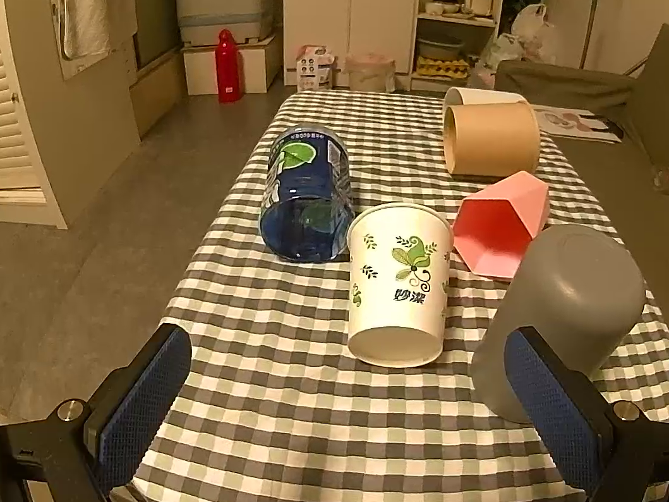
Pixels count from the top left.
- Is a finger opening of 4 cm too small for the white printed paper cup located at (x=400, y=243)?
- Yes.
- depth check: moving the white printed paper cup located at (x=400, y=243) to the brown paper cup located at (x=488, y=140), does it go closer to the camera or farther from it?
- Farther.
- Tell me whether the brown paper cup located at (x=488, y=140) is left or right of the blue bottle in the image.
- Right.
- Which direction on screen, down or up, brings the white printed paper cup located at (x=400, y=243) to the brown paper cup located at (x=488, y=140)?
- Up.
